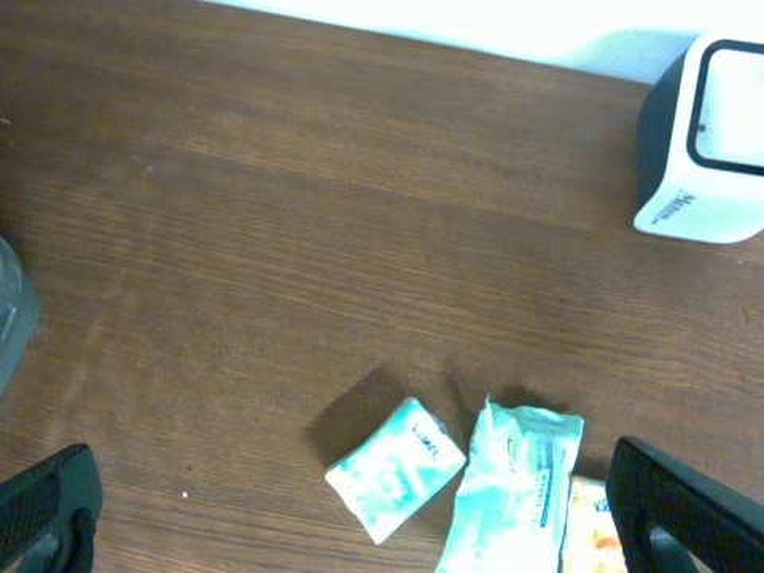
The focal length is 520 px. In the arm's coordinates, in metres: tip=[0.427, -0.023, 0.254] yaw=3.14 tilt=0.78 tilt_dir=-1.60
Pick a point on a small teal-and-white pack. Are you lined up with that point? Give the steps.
Small teal-and-white pack: at (393, 471)
Going straight down, the gripper lands at: (345, 464)
Gap right in the image ≈ 0.029 m
Gap up in the image ≈ -0.004 m
Image right, in the arm's axes = (cos(yaw), sin(yaw)) = (cos(3.14), sin(3.14)) = (-1.000, 0.002)
Image up, in the arm's axes = (-sin(yaw), cos(yaw)) = (-0.002, -1.000)
Move = gap right × image right + gap up × image up = 0.029 × (-1.000, 0.002) + (-0.004) × (-0.002, -1.000) = (-0.029, 0.004) m
New position = tip + move = (0.427, -0.023) + (-0.029, 0.004) = (0.398, -0.019) m
Distance to move = √((-0.029)² + 0.004²) = 0.029 m
Lined up (within 0.02 m)? 0.029 ≥ 0.02, so no
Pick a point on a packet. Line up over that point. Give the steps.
Packet: at (506, 532)
Going straight down, the gripper lands at: (345, 464)
Gap right in the image ≈ 0.095 m
Gap up in the image ≈ -0.038 m
Image right, in the arm's axes = (cos(yaw), sin(yaw)) = (cos(3.14), sin(3.14)) = (-1.000, 0.002)
Image up, in the arm's axes = (-sin(yaw), cos(yaw)) = (-0.002, -1.000)
Move = gap right × image right + gap up × image up = 0.095 × (-1.000, 0.002) + (-0.038) × (-0.002, -1.000) = (-0.095, 0.038) m
New position = tip + move = (0.427, -0.023) + (-0.095, 0.038) = (0.332, 0.015) m
Distance to move = √((-0.095)² + 0.038²) = 0.102 m
Lined up to begin with (within 0.02 m)? 0.102 ≥ 0.02, so no
